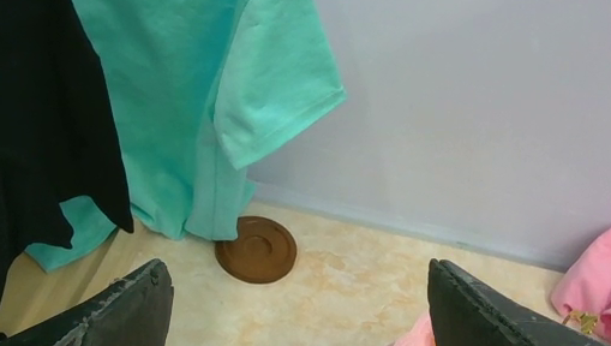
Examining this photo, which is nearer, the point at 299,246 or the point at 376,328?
the point at 376,328

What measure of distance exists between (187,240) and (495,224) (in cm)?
45.9

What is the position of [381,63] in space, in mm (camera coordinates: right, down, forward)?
(95, -137, 662)

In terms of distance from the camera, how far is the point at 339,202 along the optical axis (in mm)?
793

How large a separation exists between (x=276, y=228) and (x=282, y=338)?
16.7 cm

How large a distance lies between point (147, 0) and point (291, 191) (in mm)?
388

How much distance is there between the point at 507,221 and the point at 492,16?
32.1 cm

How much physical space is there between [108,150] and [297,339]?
306 mm

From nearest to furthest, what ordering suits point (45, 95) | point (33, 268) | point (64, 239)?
point (45, 95)
point (64, 239)
point (33, 268)

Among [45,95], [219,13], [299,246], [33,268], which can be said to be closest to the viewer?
[45,95]

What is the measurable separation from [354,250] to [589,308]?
0.330m

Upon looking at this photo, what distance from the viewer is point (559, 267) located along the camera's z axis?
804 millimetres

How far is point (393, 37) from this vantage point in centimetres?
64.2

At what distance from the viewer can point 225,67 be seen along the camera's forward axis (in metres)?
0.450

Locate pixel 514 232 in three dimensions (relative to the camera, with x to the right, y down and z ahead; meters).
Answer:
(0.322, 0.092, 0.798)

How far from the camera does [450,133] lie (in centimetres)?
71.0

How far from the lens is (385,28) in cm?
63.5

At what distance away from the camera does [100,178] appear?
0.497m

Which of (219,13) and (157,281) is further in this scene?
(219,13)

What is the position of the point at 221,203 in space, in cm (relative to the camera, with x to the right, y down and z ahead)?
(-9.7, 3.6, 59.6)

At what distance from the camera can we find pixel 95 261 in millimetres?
617

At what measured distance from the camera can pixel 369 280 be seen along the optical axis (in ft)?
2.267

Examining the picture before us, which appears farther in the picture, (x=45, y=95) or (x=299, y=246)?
(x=299, y=246)
